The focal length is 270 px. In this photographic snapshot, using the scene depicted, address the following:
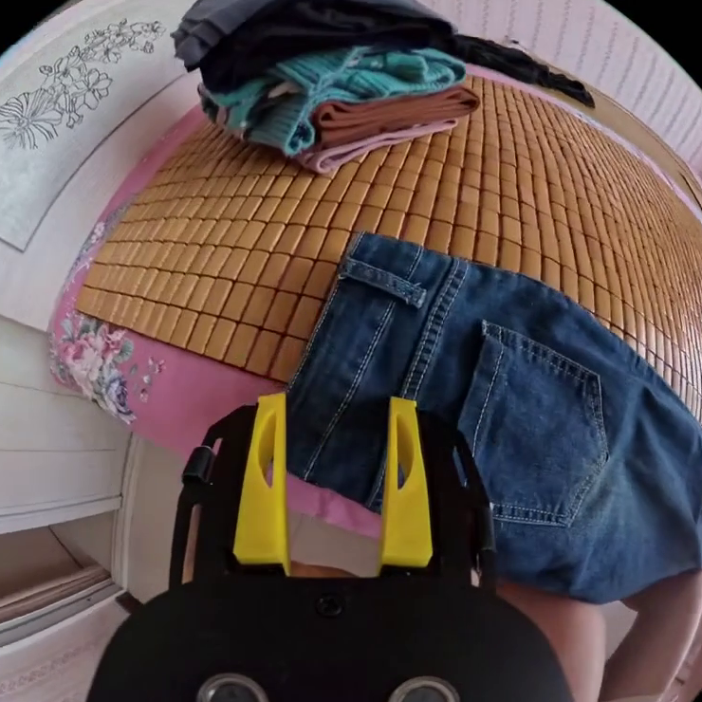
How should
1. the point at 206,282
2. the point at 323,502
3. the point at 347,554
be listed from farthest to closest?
the point at 347,554 > the point at 206,282 > the point at 323,502

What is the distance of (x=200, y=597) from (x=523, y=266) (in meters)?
0.340

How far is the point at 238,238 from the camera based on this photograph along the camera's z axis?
294 mm

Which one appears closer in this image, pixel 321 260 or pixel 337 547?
pixel 321 260

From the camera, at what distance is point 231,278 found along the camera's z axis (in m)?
0.273

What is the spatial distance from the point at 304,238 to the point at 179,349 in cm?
18.2

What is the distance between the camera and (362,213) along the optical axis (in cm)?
28.5

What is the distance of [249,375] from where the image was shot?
23.9 cm

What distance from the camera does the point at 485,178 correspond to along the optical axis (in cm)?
30.2

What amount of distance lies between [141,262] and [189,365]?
0.200 metres

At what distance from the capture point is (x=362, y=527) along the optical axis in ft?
0.696

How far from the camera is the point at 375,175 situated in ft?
1.017

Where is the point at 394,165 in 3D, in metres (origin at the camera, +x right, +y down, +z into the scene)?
(0.059, -0.251, 0.315)

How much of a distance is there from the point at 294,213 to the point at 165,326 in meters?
0.198

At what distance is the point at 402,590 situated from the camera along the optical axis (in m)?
0.041

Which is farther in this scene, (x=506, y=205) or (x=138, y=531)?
(x=138, y=531)

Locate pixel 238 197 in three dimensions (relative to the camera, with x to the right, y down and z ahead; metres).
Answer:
(-0.147, -0.213, 0.316)

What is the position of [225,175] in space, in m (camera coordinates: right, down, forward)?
(-0.184, -0.275, 0.338)

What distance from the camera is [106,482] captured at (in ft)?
2.133

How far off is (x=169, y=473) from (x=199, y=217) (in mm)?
891

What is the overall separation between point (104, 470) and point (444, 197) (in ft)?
4.022

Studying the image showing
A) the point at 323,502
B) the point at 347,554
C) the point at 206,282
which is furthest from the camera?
the point at 347,554

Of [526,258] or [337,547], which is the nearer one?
[526,258]
